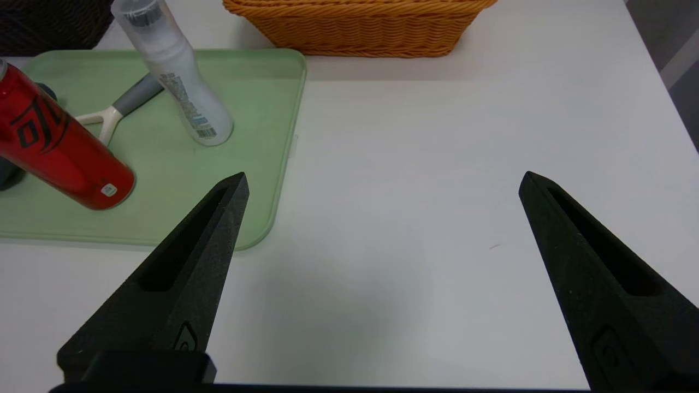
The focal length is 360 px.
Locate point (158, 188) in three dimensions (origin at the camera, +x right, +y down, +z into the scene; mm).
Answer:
(-199, -11, 361)

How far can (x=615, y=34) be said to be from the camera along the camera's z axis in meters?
0.431

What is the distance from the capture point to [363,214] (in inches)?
13.02

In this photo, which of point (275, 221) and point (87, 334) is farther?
point (275, 221)

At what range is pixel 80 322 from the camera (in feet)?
0.981

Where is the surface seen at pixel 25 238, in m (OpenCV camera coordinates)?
(-0.320, 0.039, 0.344)

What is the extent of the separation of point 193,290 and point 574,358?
0.283 m

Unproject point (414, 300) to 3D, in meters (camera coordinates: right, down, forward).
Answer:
(0.050, 0.082, 0.287)

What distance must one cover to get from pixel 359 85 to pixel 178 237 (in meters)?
0.364

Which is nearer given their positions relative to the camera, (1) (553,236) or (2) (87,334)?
(2) (87,334)

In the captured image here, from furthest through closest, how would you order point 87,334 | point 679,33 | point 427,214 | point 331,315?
point 679,33, point 427,214, point 331,315, point 87,334

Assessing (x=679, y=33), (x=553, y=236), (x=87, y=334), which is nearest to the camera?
(x=87, y=334)

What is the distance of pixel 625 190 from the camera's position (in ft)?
1.058

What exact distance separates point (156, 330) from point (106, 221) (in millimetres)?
350

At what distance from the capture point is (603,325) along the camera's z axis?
7.4cm

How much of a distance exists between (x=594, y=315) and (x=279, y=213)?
0.289 meters

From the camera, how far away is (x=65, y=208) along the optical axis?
0.358 m

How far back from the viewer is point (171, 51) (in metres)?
0.287

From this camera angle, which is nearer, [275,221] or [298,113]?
[275,221]

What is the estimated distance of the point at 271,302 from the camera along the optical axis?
0.296 meters

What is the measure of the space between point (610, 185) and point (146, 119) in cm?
49.7

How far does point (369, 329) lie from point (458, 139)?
21.0 cm

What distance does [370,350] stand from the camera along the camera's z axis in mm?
270
